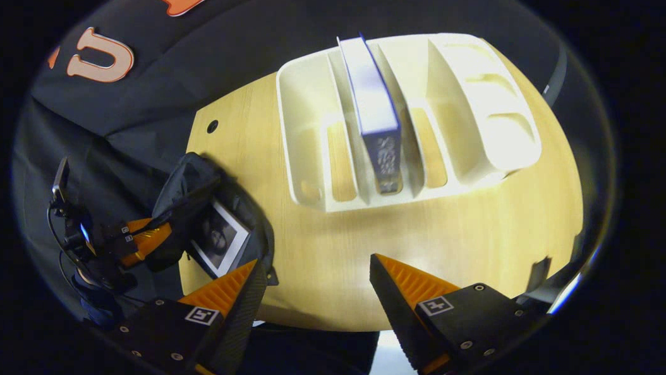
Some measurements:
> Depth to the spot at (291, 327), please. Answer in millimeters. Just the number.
346
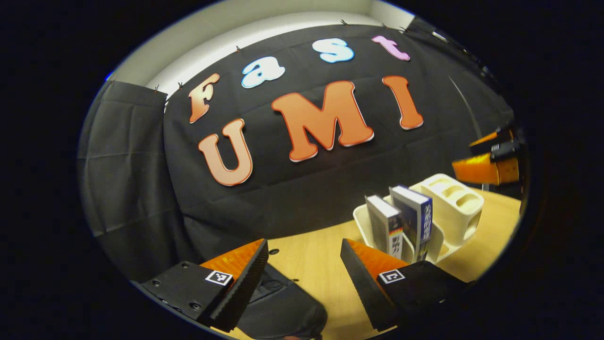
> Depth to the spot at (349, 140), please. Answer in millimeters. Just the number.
579
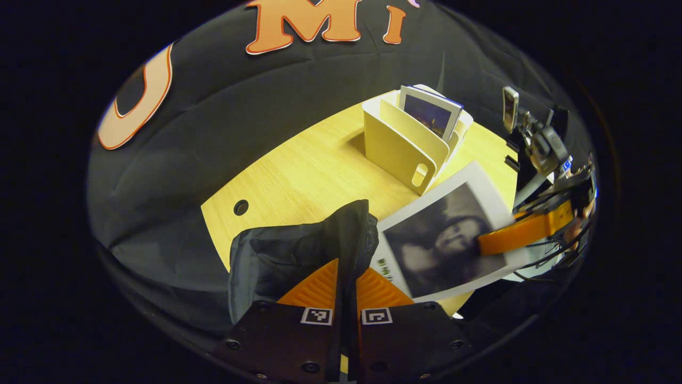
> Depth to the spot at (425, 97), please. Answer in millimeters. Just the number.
307
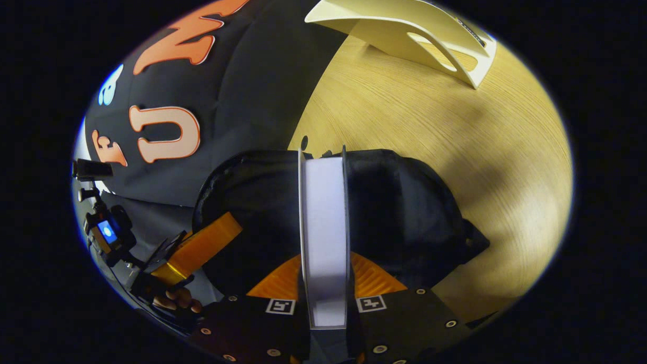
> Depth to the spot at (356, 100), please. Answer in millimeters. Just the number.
347
